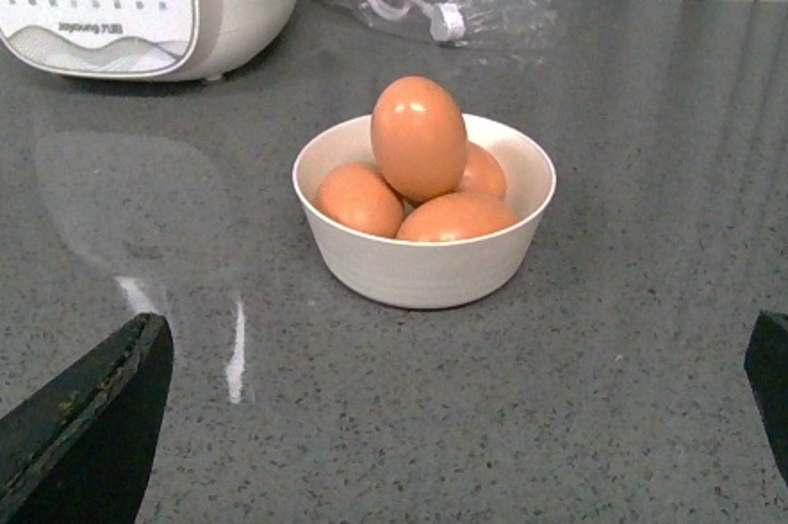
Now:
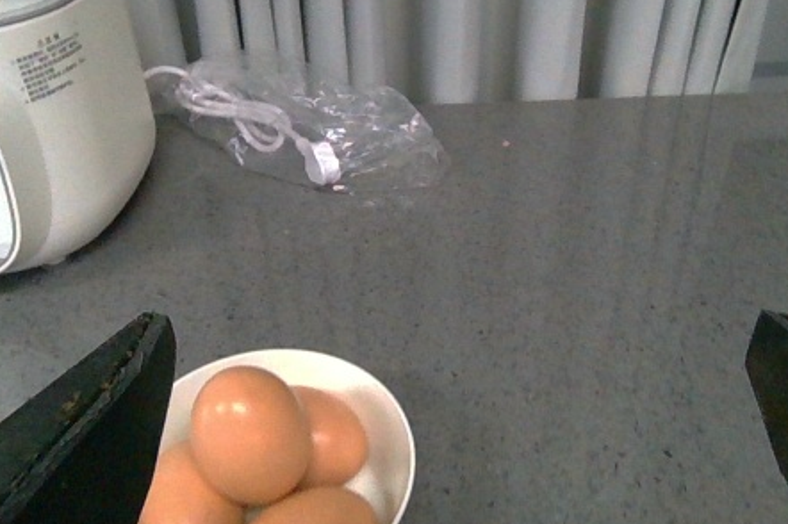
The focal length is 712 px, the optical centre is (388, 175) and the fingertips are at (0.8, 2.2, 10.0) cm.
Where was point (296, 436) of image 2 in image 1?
[459, 145]
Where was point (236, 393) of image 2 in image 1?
[414, 95]
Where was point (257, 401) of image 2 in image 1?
[432, 105]
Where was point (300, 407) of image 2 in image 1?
[461, 124]
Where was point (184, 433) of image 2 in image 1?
[358, 154]
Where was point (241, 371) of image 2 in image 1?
[417, 81]
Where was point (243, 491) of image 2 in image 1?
[410, 183]
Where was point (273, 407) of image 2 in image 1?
[444, 113]
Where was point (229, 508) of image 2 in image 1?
[395, 200]
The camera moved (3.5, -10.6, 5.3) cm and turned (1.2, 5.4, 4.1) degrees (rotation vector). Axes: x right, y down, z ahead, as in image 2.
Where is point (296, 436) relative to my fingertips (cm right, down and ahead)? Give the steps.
In image 1: (459, 145)
Lens distortion: small
Corrected for the turn = (459, 145) rotated by (-1.2, -5.4, -4.1) degrees = (390, 157)
Disparity in y = 157 − 436 = -279 px
Pixels from centre = 157 − 175 = -18 px
Depth = (focal length × move down − pixels from centre × move ahead) / disparity = (712 × (-10.6) − (-18) × 5.3) / (-279) = (-7547.2 − (-95.4)) / (-279) = -7451.8 / (-279) = 26.7 cm
Right of the camera = (x − centre x) × depth / focal length = (296 − 388) × 26.7 / 712 = -3.5 cm
Down from the camera = (y − centre y) × depth / focal length = (436 − 175) × 26.7 / 712 = 9.8 cm
Offset = (right, down, depth) − fingertips = (-3.5, 9.8, 26.7) − (0.8, 2.2, 10.0) = (-4.3, 7.6, 16.7) cm
Would closing now pinch that exact spot? no
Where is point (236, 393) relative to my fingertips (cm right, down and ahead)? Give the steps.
In image 1: (414, 95)
Lens distortion: small
Corrected for the turn = (414, 95) rotated by (-1.2, -5.4, -4.1) degrees = (342, 111)
Disparity in y = 111 − 393 = -282 px
Pixels from centre = 111 − 175 = -64 px
Depth = (focal length × move down − pixels from centre × move ahead) / disparity = (712 × (-10.6) − (-64) × 5.3) / (-282) = (-7547.2 − (-339.2)) / (-282) = -7208 / (-282) = 25.6 cm
Right of the camera = (x − centre x) × depth / focal length = (236 − 388) × 25.6 / 712 = -5.5 cm
Down from the camera = (y − centre y) × depth / focal length = (393 − 175) × 25.6 / 712 = 7.8 cm
Offset = (right, down, depth) − fingertips = (-5.5, 7.8, 25.6) − (0.8, 2.2, 10.0) = (-6.3, 5.6, 15.6) cm
Would closing now pinch that exact spot? no
